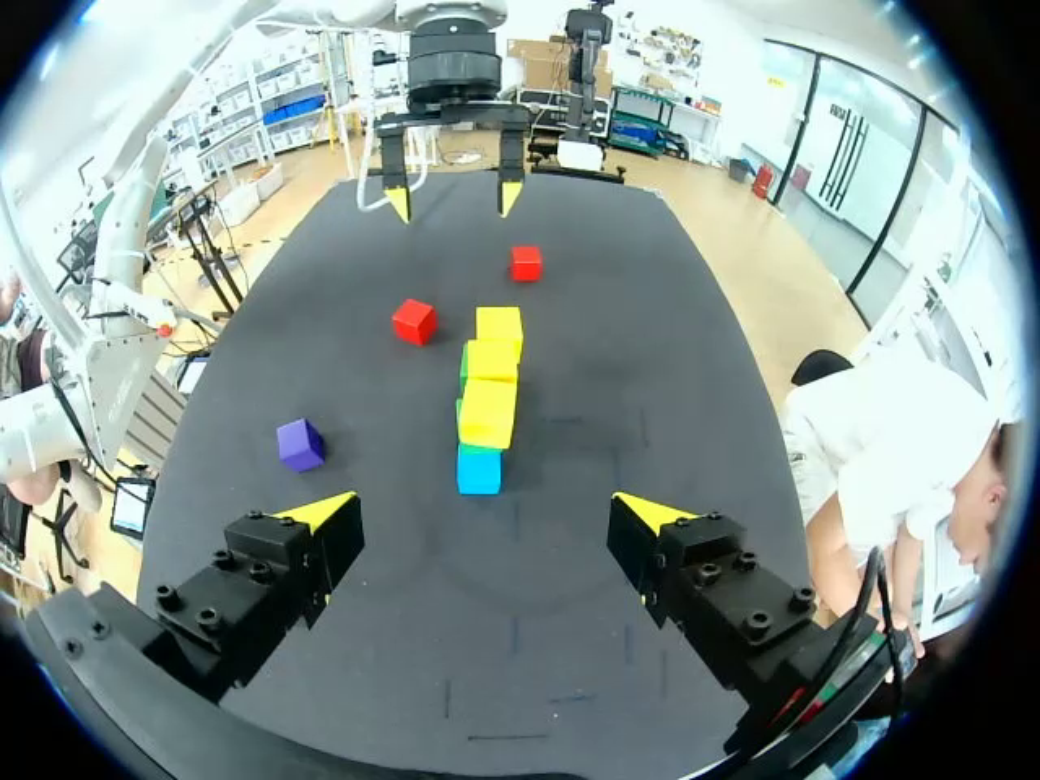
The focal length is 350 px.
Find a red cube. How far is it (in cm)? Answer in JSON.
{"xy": [416, 317], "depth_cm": 31.6}
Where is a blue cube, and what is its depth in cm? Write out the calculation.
Location: (478, 462)
Endpoints: (457, 469), (501, 469)
Span in pixels = 501 - 457 = 44 px
True span ~ 3.1 cm
Depth = focal length * true span / span in pixels = 350 * 3.1 / 44 = 24.7 cm
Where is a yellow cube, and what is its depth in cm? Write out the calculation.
Location: (489, 402)
Endpoints: (483, 446), (490, 381)
Span in pixels = sqrt((490 - 483)**2 + (446 - 381)**2) = 65 px
True span ~ 3.8 cm
Depth = focal length * true span / span in pixels = 350 * 3.8 / 65 = 20.5 cm
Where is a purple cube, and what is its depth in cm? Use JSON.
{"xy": [301, 447], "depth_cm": 23.3}
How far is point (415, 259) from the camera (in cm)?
41.6
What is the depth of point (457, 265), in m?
0.409
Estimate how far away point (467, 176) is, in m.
0.576
